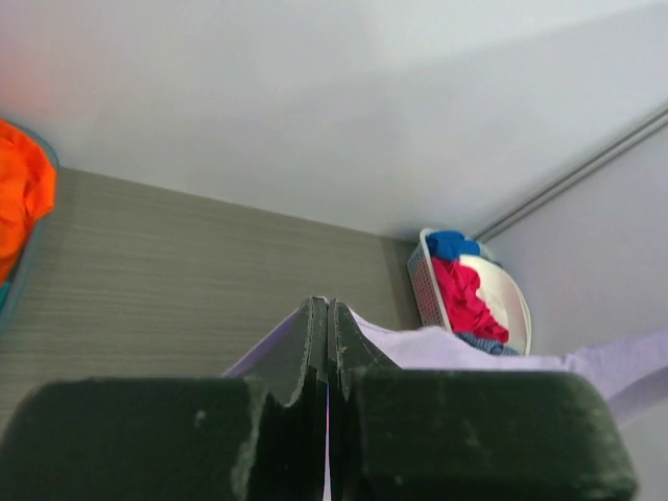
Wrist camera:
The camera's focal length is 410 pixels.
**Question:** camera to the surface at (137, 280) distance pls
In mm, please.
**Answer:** Around 655 mm

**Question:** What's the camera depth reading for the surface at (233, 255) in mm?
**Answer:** Around 778 mm

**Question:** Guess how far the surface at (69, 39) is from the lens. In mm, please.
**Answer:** Around 512 mm

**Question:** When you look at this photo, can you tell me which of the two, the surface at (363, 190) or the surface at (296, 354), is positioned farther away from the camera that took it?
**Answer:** The surface at (363, 190)

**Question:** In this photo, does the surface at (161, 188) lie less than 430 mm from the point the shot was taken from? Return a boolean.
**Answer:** False

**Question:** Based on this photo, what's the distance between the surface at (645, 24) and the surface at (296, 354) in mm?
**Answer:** Around 813 mm

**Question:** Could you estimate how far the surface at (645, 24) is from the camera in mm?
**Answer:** Around 624 mm

